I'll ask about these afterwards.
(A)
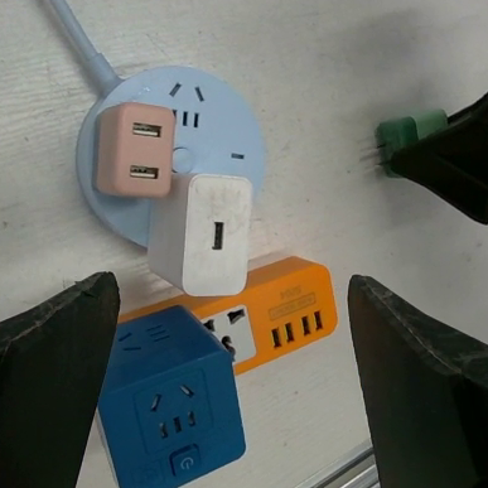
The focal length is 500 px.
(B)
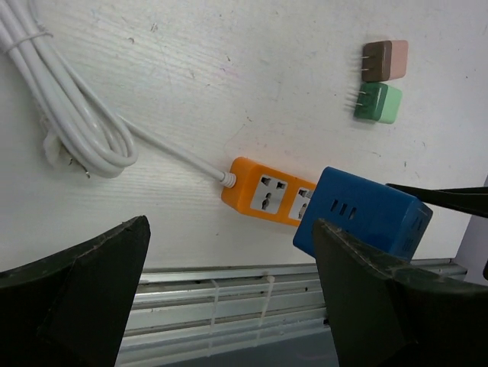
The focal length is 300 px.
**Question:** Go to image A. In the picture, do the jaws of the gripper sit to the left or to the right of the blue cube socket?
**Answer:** right

